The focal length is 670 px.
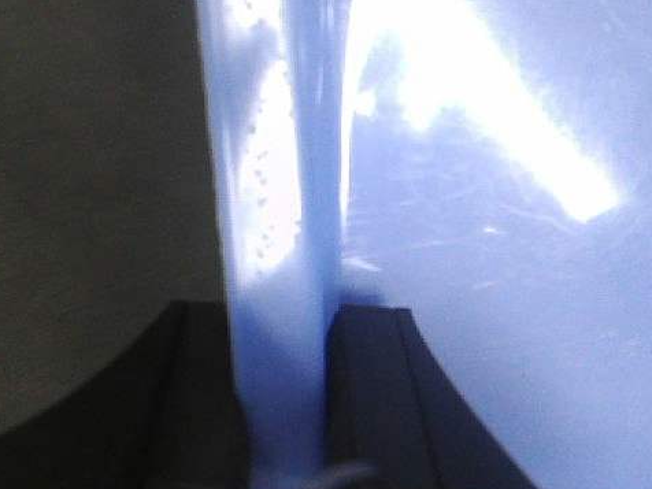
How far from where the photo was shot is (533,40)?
0.414 feet

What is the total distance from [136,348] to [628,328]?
0.335 feet

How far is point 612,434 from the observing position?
0.155 meters

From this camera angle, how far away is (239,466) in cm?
8.1

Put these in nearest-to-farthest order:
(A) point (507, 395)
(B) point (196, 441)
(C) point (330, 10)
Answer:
1. (B) point (196, 441)
2. (C) point (330, 10)
3. (A) point (507, 395)

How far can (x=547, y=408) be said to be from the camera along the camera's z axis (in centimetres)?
15.3

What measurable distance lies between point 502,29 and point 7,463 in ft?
0.349

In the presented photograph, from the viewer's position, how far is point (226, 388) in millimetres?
90

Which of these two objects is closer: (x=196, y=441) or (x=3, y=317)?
(x=196, y=441)

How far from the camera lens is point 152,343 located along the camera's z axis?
96 mm

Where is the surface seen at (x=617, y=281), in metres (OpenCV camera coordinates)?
(0.058, 0.007, 0.143)

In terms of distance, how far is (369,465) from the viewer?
0.075 m

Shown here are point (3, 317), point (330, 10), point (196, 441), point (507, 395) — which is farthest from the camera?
point (3, 317)

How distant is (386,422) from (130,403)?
0.100 ft

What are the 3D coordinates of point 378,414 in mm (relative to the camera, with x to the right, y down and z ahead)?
(6, 20, 84)

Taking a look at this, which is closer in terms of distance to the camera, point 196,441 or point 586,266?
point 196,441

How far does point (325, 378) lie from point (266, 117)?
0.126ft

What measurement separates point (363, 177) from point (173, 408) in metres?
0.066

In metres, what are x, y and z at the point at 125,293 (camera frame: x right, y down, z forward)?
(-0.085, 0.021, 0.284)

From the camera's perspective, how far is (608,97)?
130mm

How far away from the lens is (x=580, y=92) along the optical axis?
0.425 ft

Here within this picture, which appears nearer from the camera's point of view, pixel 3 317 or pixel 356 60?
pixel 356 60

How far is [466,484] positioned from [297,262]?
3.5 cm
